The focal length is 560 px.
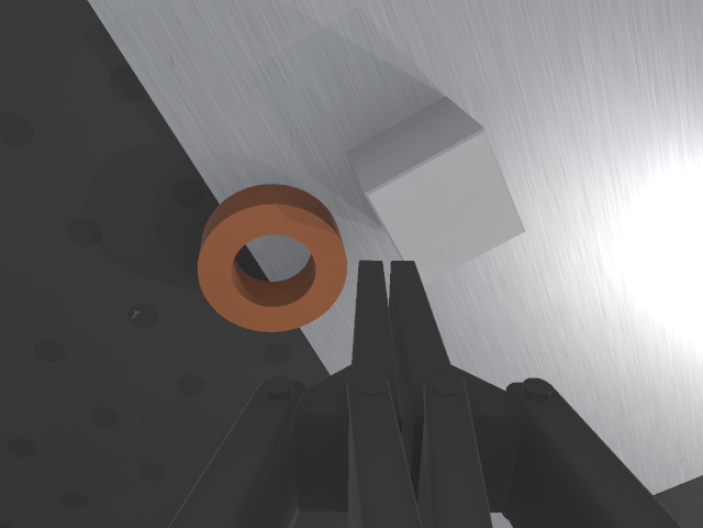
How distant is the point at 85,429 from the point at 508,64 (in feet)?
0.800

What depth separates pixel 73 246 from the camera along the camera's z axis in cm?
21.6

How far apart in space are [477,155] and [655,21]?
0.096 metres

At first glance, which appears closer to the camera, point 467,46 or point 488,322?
point 467,46

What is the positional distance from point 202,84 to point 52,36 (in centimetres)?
4.8

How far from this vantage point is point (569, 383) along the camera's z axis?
0.295m

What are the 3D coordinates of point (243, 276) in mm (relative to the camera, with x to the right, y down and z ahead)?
(-44, 5, 228)

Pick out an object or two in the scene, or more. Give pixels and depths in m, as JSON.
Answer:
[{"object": "block", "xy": [437, 188], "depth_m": 0.179}]

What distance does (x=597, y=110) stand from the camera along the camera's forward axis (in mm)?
220

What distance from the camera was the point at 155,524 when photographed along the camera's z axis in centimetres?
30.3

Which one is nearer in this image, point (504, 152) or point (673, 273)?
point (504, 152)

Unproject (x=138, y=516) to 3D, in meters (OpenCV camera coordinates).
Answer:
(-0.113, 0.134, 0.298)

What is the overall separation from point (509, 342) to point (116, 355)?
0.183 meters

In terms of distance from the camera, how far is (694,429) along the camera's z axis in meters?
0.331

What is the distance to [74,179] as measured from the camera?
0.203 metres

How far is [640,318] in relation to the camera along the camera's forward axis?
0.279 metres

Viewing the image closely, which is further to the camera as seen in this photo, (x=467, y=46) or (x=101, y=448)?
(x=101, y=448)

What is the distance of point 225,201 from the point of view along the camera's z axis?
212 millimetres
